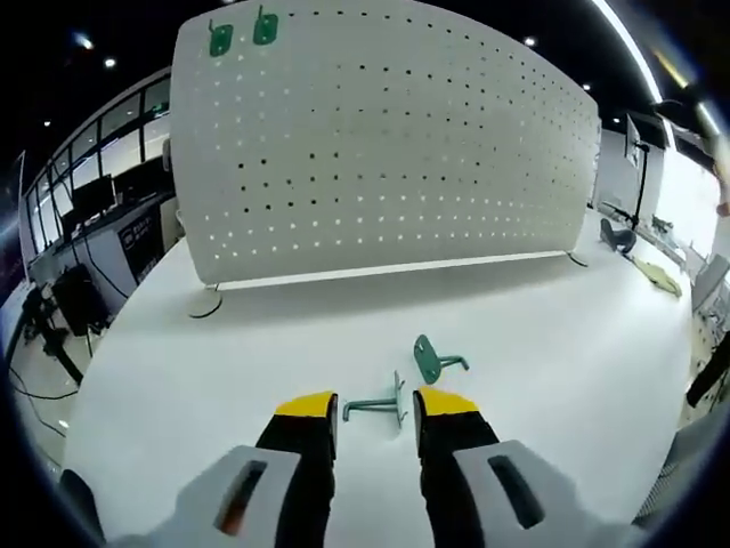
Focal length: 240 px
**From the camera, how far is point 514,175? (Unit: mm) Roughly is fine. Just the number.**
284

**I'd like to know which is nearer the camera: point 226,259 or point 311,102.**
point 311,102

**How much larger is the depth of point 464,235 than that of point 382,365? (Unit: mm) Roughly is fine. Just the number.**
127

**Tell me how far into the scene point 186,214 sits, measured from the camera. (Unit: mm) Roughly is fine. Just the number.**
213

